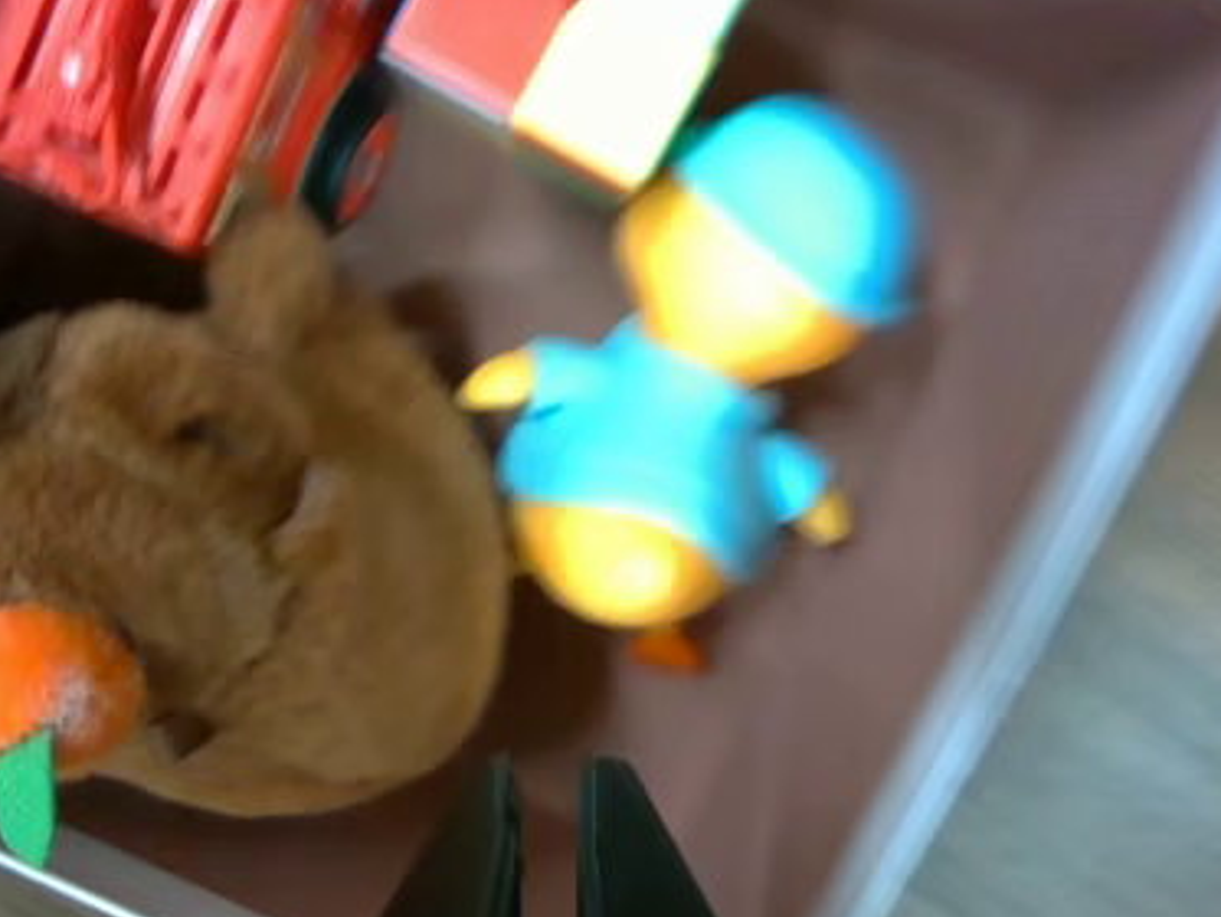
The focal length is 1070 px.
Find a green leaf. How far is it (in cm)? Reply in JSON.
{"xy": [24, 764], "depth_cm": 11.4}
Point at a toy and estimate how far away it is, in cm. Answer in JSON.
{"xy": [184, 545], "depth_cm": 13.4}
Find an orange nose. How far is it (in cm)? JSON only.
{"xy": [31, 673], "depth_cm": 11.8}
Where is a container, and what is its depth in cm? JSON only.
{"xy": [1065, 4], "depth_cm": 18.7}
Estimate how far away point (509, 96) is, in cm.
18.0
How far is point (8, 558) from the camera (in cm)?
12.7
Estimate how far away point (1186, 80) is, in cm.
17.4
